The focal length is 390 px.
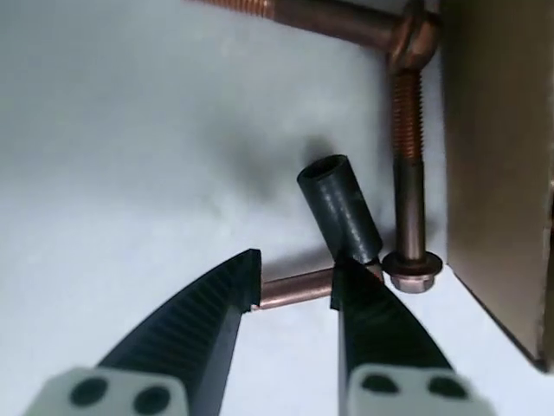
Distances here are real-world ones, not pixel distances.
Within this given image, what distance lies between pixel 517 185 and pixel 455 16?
52 mm

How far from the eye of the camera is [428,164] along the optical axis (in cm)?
13.6

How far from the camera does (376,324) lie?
0.095 meters

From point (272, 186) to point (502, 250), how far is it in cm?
7.4

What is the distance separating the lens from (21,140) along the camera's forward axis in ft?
0.406

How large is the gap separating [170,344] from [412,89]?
0.098 metres

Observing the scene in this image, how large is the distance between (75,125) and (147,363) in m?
0.080

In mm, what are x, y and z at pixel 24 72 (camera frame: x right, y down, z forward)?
(-78, -40, 116)

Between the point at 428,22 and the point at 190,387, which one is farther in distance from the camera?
the point at 428,22

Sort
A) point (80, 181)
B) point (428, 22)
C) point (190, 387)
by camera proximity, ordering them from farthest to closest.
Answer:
point (80, 181) → point (428, 22) → point (190, 387)

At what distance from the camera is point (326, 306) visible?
15.7cm

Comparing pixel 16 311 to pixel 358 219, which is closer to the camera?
pixel 358 219

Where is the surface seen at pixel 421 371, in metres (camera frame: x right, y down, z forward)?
(0.028, 0.033, 0.080)

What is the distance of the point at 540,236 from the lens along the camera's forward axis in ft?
0.311

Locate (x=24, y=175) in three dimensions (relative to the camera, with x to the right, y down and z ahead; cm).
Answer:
(-8.5, -1.1, 12.8)

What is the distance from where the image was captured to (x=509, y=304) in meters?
0.115

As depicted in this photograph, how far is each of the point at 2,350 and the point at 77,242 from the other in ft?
0.195

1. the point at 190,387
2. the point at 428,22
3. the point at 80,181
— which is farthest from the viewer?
the point at 80,181

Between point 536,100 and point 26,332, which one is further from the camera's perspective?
point 26,332

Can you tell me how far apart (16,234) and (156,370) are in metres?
0.088

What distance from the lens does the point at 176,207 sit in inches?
5.35

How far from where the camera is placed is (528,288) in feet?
0.341

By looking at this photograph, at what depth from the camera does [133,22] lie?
0.114 metres
